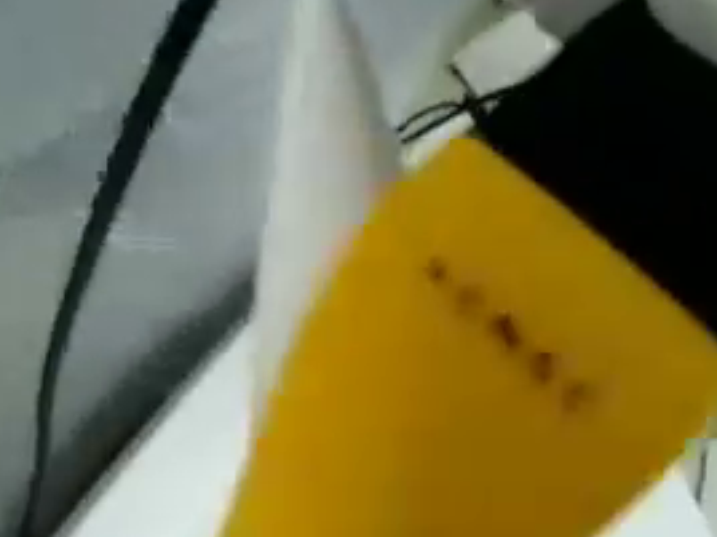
**Question:** What distance is the surface at <84, 410> from the camera at?
**Answer:** 0.217 meters

**Question:** What is the distance between the camera and the surface at <699, 474>?
**Answer:** 2.483 meters

**Question:** Range to the surface at <94, 402>?
**Answer:** 0.222 meters

**Question:** How far away from the viewer does the surface at <667, 516> sit?
**Answer:** 0.481 meters

